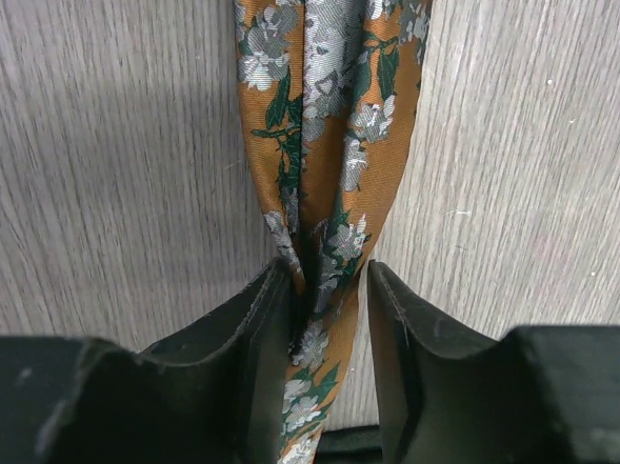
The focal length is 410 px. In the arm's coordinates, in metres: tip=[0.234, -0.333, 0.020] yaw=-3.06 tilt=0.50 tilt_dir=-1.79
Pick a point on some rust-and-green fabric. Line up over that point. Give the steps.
Rust-and-green fabric: pixel (333, 33)
Going straight down, the gripper lands at: (328, 267)
Gap right in the picture ≈ -0.002 m
Gap up in the picture ≈ 0.077 m
Picture right, in the arm's axes = (cos(yaw), sin(yaw)) = (cos(-3.06), sin(-3.06)) = (-0.997, -0.082)
Picture up, in the arm's axes = (-sin(yaw), cos(yaw)) = (0.082, -0.997)
Move = gap right × picture right + gap up × picture up = -0.002 × (-0.997, -0.082) + 0.077 × (0.082, -0.997) = (0.008, -0.077) m
Target = tip + move = (0.234, -0.333) + (0.008, -0.077) = (0.242, -0.410) m
Length of the move = √(0.008² + (-0.077)²) = 0.077 m
Lined up before moving (within 0.02 m)? 0.077 ≥ 0.02, so no
